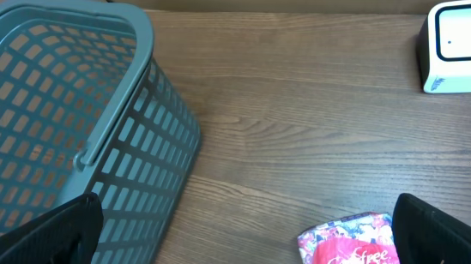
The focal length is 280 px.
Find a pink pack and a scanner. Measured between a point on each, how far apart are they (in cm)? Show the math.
Pink pack: at (354, 243), depth ≈ 35.7 cm
Scanner: at (460, 45), depth ≈ 41.0 cm
Offset across the image ≈ 32.1 cm
Depth offset = 41.0 - 35.7 = 5.3 cm
Total distance = √(offset across the image² + depth offset²) = √(32.1² + 5.3²) = 32.5 cm
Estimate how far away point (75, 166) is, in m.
0.243
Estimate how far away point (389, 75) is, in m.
0.493
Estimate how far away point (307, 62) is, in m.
0.545
